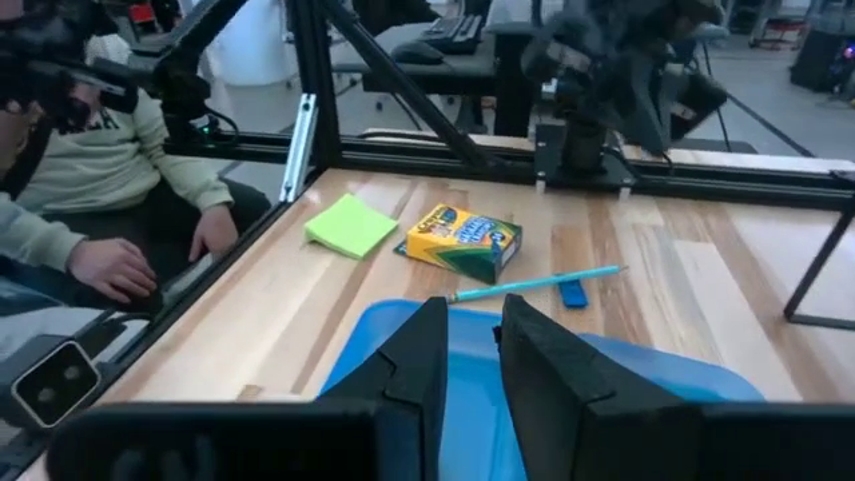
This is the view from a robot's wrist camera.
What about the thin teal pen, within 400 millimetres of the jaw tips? Yes
